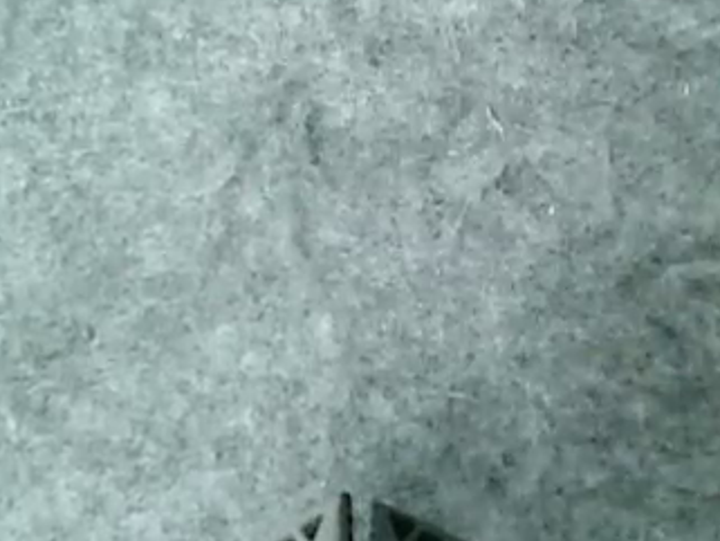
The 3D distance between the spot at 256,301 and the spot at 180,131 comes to 3.1 cm.
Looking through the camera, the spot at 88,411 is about 15.5 cm away.
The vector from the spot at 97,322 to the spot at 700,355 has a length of 9.2 cm.
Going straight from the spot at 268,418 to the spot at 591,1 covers 8.6 cm.
